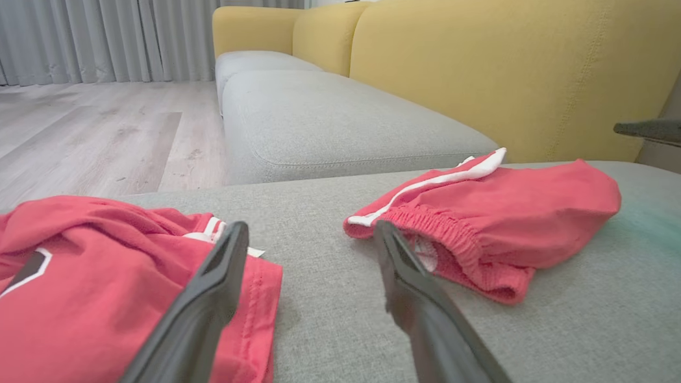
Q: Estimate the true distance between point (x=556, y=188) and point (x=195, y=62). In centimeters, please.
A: ~354.3cm
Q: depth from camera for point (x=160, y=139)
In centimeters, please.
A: Around 155.1cm.
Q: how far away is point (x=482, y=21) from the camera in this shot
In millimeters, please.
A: About 828mm from the camera.
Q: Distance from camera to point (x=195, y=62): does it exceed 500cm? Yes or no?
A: no
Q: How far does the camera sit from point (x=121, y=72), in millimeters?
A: The depth is 2924mm.
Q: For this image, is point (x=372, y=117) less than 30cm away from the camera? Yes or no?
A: no
